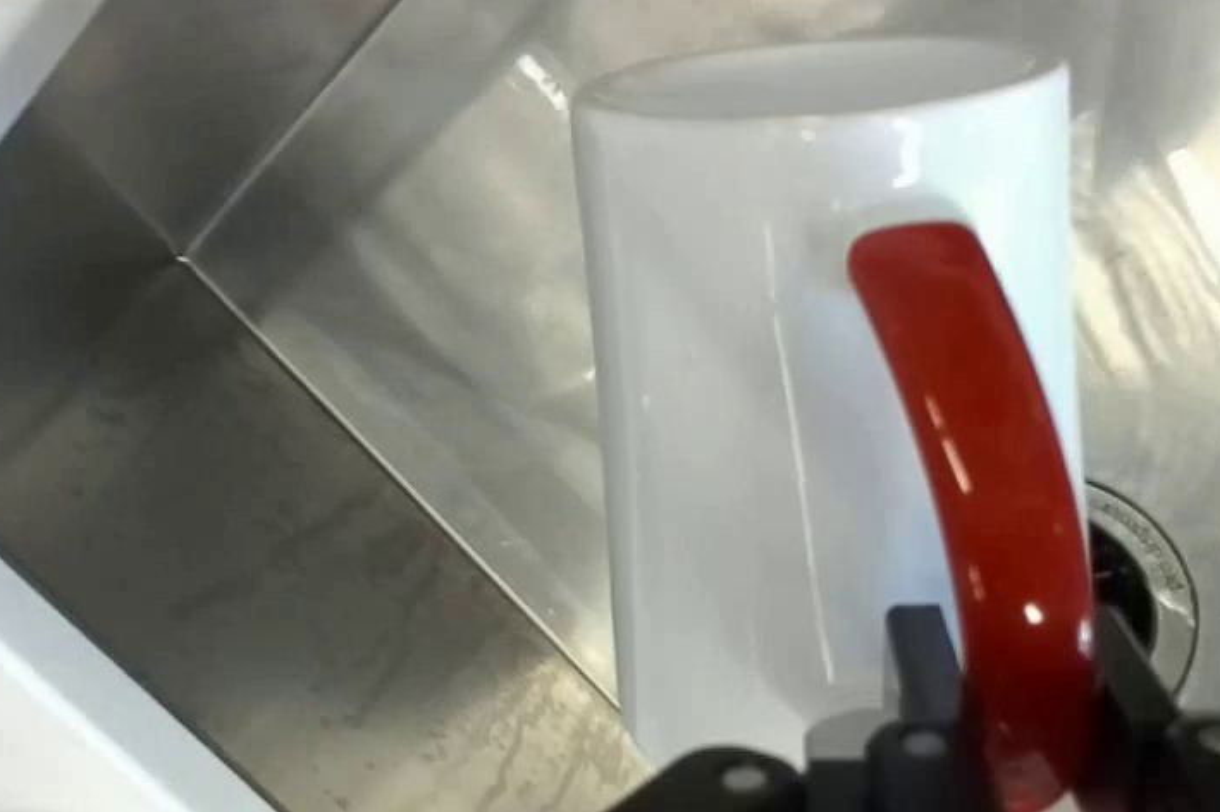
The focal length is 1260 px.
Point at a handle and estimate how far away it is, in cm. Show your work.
Pixel: (947, 310)
Edges: (942, 525), (1070, 491)
Size in pixels = sqrt((1070 - 942)^2 + (525 - 491)^2) = 132 px
Real size ≈ 1.5 cm
Depth = focal length * real size / size in pixels = 1260 * 1.5 / 132 = 14.3 cm
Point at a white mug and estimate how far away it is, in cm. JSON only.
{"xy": [778, 150], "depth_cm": 16.5}
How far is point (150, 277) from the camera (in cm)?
41.6
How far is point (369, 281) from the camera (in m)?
0.423
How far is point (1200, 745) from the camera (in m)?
0.128
